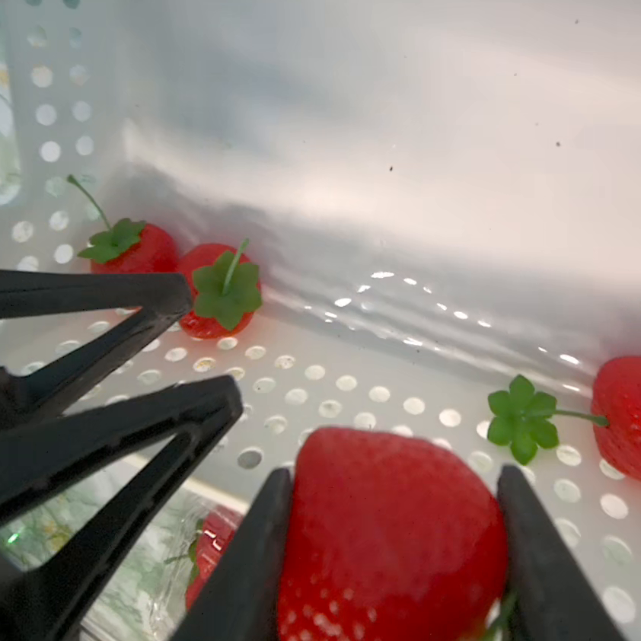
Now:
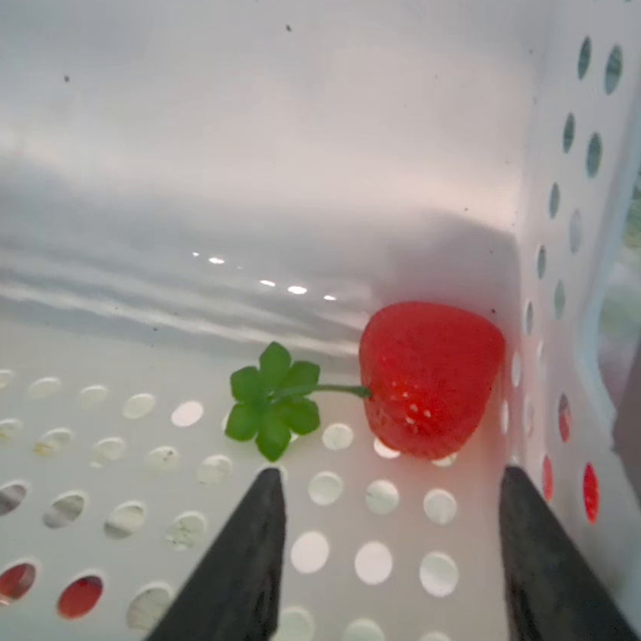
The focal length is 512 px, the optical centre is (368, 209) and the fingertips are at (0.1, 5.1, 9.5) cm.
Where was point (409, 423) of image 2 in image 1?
out of view
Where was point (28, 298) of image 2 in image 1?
[329, 317]
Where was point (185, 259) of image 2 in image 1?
[453, 303]
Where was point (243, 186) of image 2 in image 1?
[507, 252]
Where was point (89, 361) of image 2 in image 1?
[373, 368]
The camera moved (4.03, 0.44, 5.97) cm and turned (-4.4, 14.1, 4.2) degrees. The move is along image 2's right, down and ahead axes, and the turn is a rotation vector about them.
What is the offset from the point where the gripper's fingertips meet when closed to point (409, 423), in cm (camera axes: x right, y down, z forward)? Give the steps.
Match in image 1: out of view, so can't triangulate
Depth ≈ 13.3 cm
Right of the camera ≈ 1.1 cm
Down from the camera ≈ 5.2 cm
Offset = (right, down, depth) − fingertips = (1.1, 5.2, 13.3) − (0.1, 5.1, 9.5) = (1.0, 0.1, 3.8) cm
If I closed now, would that point be between the fingertips? no
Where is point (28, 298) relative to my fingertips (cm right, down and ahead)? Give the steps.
Match in image 1: (329, 317)
Lens distortion: small
Without the rotation = (329, 317) rotated by (4.4, -14.1, -4.2) degrees = (206, 288)
Disparity in x = 206 − 28 = 178 px
Pixels from centre = 206 − 368 = -162 px
Depth = (focal length × move right − pixels from centre × move ahead) ÷ disparity = (512 × 4.03 − (-162) × 5.97) ÷ 178 = (2063.36 − (-967.14)) ÷ 178 = 3030.5 ÷ 178 = 17.0 cm
Right of the camera ≈ -11.4 cm
Down from the camera ≈ 2.8 cm
Offset = (right, down, depth) − fingertips = (-11.4, 2.8, 17.0) − (0.1, 5.1, 9.5) = (-11.5, -2.3, 7.5) cm
If I closed now, would that point be between the fingertips? no
